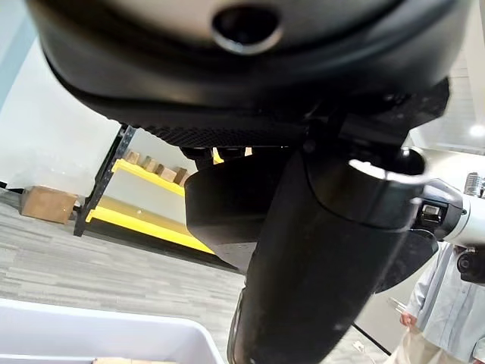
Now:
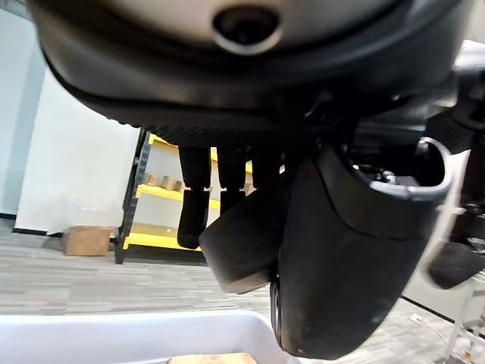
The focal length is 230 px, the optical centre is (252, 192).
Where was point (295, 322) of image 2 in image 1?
on the gripper
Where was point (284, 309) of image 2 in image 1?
on the gripper
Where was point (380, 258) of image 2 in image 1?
on the gripper
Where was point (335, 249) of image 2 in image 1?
on the gripper
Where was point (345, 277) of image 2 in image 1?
on the gripper
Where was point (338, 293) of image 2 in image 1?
on the gripper
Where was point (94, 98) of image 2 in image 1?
on the gripper
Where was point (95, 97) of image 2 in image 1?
on the gripper
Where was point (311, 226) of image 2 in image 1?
on the gripper
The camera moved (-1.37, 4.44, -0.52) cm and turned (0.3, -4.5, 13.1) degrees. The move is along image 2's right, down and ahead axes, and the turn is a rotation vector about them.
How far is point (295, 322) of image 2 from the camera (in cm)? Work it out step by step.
Match in image 1: it moves with the camera, so can't triangulate
Depth ~ 8.8 cm
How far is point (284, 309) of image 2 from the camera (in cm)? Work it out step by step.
Match in image 1: it moves with the camera, so can't triangulate
Depth ~ 9.0 cm
